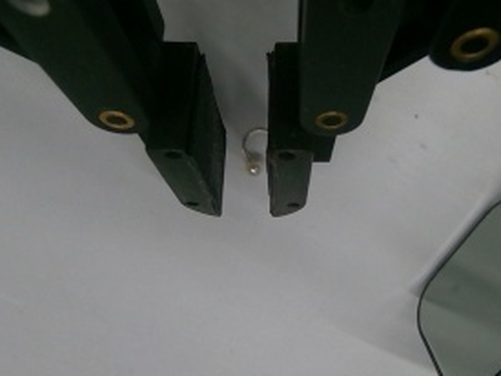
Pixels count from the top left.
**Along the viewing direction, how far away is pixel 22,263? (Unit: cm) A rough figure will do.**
14

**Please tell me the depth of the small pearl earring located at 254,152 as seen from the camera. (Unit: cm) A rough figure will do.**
12

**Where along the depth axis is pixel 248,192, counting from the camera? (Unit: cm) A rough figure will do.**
13

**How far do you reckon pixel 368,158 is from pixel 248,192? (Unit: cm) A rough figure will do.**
4

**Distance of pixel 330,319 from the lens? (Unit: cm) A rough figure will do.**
15

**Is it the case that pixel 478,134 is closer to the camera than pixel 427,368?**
yep

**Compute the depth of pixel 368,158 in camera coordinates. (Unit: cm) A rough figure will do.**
12

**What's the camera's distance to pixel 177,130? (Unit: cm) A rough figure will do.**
7

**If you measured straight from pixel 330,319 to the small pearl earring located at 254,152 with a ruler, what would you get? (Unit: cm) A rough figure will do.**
7

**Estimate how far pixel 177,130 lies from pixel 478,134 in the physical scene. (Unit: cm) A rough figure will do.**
9

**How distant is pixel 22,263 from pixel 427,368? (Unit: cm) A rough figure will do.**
16

